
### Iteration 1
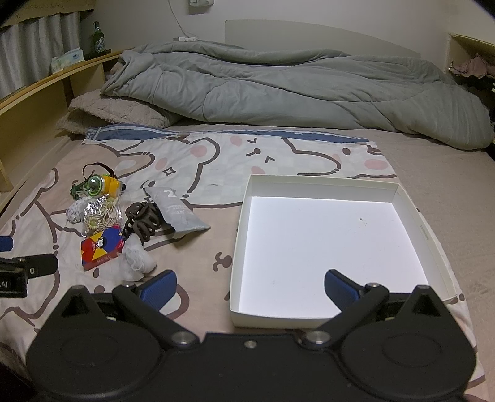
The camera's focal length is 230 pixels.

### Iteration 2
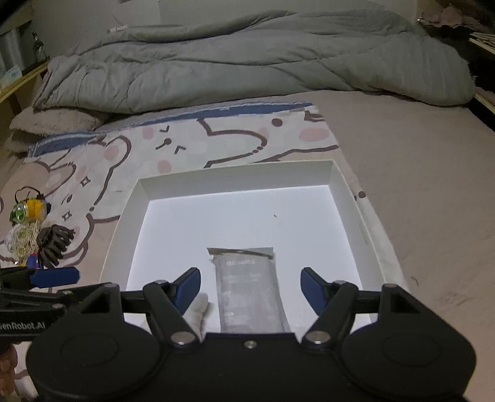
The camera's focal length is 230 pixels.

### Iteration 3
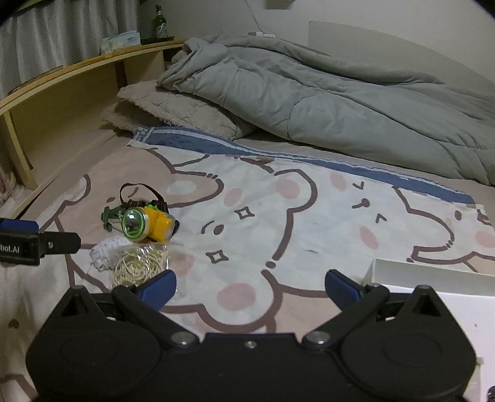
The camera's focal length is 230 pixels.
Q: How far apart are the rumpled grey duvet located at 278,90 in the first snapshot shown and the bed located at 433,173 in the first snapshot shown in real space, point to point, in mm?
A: Taking depth into account, the rumpled grey duvet located at 278,90 in the first snapshot shown and the bed located at 433,173 in the first snapshot shown are 592 millimeters apart.

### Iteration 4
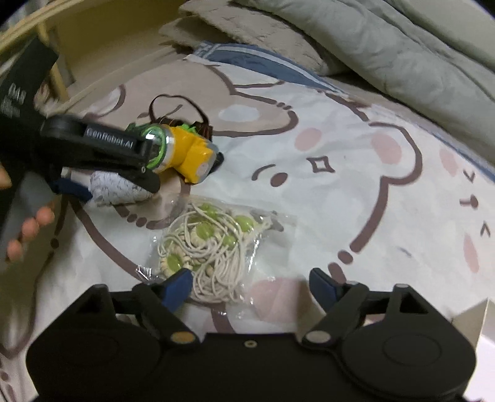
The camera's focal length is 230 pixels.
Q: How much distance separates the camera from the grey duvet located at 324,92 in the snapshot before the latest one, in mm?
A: The distance between the lens and the grey duvet located at 324,92 in the snapshot before the latest one is 610 millimeters.
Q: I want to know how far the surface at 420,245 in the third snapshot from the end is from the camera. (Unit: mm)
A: The distance from the camera to the surface at 420,245 in the third snapshot from the end comes out to 287 millimeters.

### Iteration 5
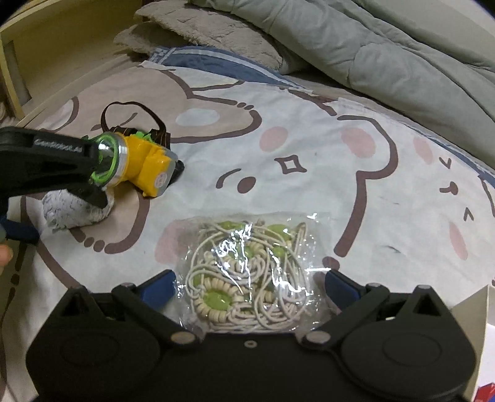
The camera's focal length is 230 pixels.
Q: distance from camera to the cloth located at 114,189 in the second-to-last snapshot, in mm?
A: The distance between the lens and the cloth located at 114,189 in the second-to-last snapshot is 208 millimeters.

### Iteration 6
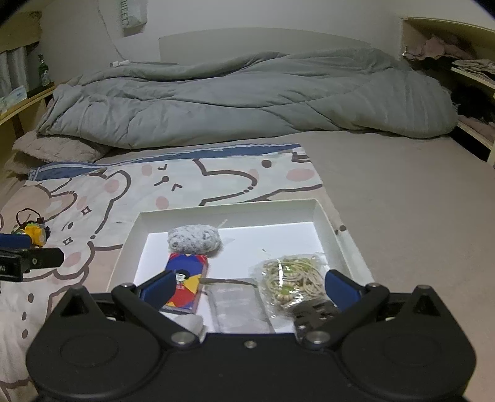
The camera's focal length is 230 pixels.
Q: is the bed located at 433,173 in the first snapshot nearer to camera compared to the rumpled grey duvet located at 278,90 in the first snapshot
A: yes
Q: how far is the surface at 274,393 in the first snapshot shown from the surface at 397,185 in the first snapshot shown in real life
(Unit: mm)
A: The Euclidean distance from the surface at 397,185 in the first snapshot shown to the surface at 274,393 in the first snapshot shown measures 482 millimeters.
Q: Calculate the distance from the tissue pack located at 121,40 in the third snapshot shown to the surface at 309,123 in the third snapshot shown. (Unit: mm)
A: A string stretched from the tissue pack located at 121,40 in the third snapshot shown to the surface at 309,123 in the third snapshot shown would measure 849 millimeters.
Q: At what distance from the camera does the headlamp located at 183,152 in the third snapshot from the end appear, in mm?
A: Along the camera's viewing axis, the headlamp located at 183,152 in the third snapshot from the end is 228 millimeters out.
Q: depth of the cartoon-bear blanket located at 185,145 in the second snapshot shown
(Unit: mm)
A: The distance from the camera to the cartoon-bear blanket located at 185,145 in the second snapshot shown is 457 millimeters.
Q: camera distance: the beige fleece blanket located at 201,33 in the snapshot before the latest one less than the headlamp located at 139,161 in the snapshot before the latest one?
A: no
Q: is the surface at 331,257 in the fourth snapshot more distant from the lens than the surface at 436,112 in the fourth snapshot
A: no
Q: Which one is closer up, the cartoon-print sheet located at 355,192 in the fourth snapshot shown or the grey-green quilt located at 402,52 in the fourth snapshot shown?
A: Checking the cartoon-print sheet located at 355,192 in the fourth snapshot shown against the grey-green quilt located at 402,52 in the fourth snapshot shown, the one with less depth is the cartoon-print sheet.
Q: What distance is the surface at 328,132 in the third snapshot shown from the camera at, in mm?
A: Along the camera's viewing axis, the surface at 328,132 in the third snapshot shown is 562 millimeters out.
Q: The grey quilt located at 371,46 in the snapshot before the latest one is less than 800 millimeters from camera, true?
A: yes
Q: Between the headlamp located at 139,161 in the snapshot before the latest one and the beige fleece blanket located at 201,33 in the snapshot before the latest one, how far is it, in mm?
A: The distance separating the beige fleece blanket located at 201,33 in the snapshot before the latest one and the headlamp located at 139,161 in the snapshot before the latest one is roughly 372 millimeters.
